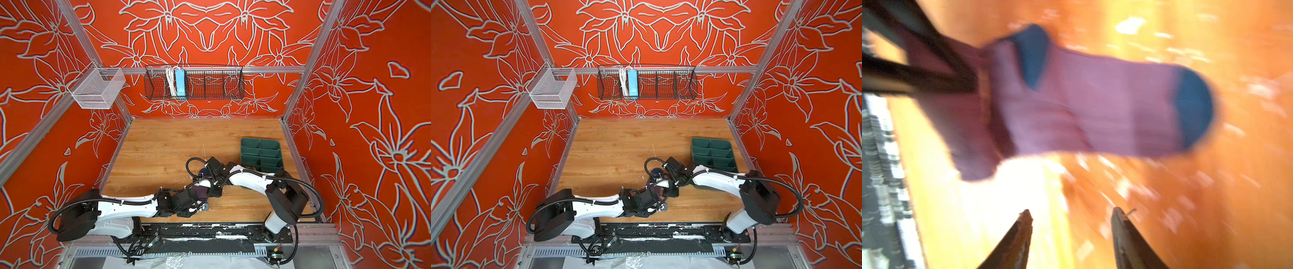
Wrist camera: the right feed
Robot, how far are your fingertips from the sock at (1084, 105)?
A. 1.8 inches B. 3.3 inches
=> B.
